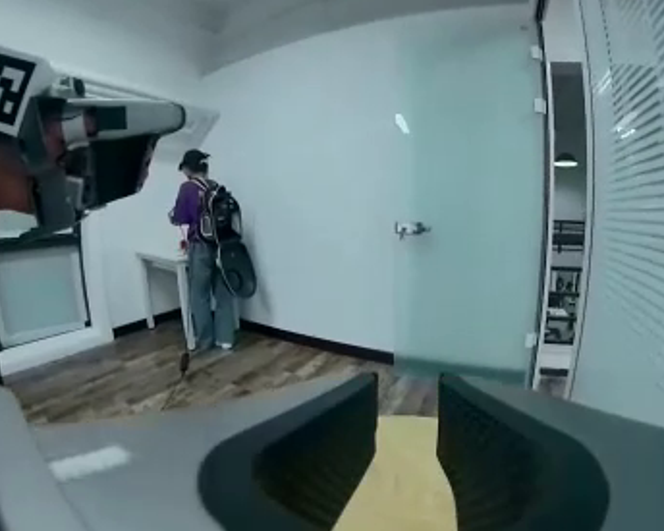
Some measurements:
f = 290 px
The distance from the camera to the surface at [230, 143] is 260.5 cm.
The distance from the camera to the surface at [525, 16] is 112.8 cm.
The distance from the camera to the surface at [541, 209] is 132.2 cm.
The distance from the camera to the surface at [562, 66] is 119.7 cm.
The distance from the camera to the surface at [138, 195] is 264.4 cm.
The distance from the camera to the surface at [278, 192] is 234.1 cm.
